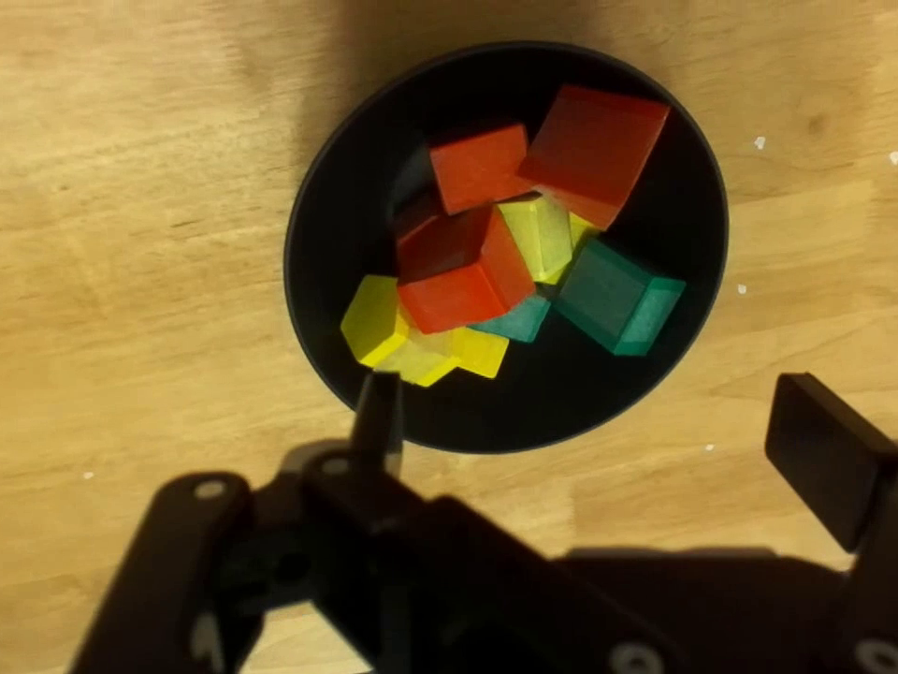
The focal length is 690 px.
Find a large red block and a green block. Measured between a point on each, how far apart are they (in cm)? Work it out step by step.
Large red block: at (477, 160), depth ~ 26.2 cm
Green block: at (618, 300), depth ~ 28.8 cm
Gap in the image plane ~ 7.9 cm
Depth gap = 28.8 - 26.2 = 2.6 cm
Straight-line distance = sqrt(gap in the image plane**2 + depth gap**2) = sqrt(7.9**2 + 2.6**2) = 8.3 cm
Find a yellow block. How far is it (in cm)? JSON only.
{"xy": [535, 216], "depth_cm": 27.2}
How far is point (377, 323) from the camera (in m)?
0.28
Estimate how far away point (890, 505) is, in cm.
9.7
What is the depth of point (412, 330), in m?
0.28
